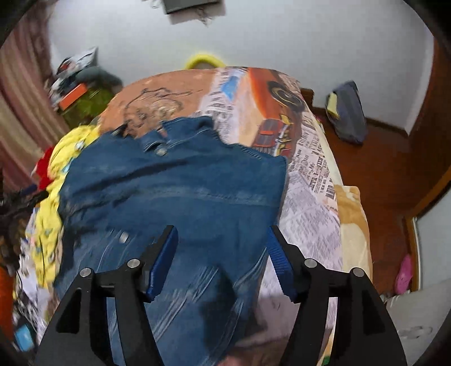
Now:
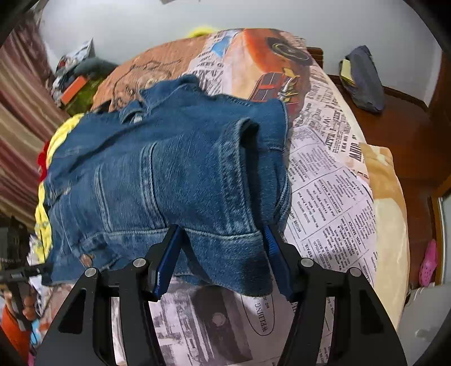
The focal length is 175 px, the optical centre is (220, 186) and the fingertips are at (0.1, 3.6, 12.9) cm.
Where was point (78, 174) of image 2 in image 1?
[104, 194]
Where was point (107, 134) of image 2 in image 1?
[131, 159]
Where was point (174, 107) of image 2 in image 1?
[195, 147]
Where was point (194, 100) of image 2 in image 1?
[213, 145]
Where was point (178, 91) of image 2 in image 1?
[200, 134]
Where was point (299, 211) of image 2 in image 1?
[290, 233]
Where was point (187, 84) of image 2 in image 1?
[207, 129]
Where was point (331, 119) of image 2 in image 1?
[315, 164]
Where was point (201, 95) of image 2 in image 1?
[219, 142]
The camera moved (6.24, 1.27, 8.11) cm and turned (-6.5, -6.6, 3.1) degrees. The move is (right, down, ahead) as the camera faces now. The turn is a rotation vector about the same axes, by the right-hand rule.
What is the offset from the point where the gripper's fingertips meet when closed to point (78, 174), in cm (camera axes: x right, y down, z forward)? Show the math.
Same point in image 1: (104, 194)
Lens distortion: too large to triangulate
Depth by eye ≈ 21.0 cm
Right of the camera ≈ -22.6 cm
Down from the camera ≈ -1.8 cm
Offset = (right, down, depth) - fingertips = (-22.6, -1.8, 21.0) - (0.1, 3.6, 12.9) = (-22.7, -5.4, 8.1) cm
If I closed now, would that point be between the fingertips? no
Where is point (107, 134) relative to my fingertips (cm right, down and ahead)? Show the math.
Same point in image 1: (131, 159)
Lens distortion: too large to triangulate
Depth by eye ≈ 24.3 cm
Right of the camera ≈ -19.1 cm
Down from the camera ≈ -8.8 cm
Offset = (right, down, depth) - fingertips = (-19.1, -8.8, 24.3) - (0.1, 3.6, 12.9) = (-19.2, -12.4, 11.4) cm
If I closed now, would that point be between the fingertips? no
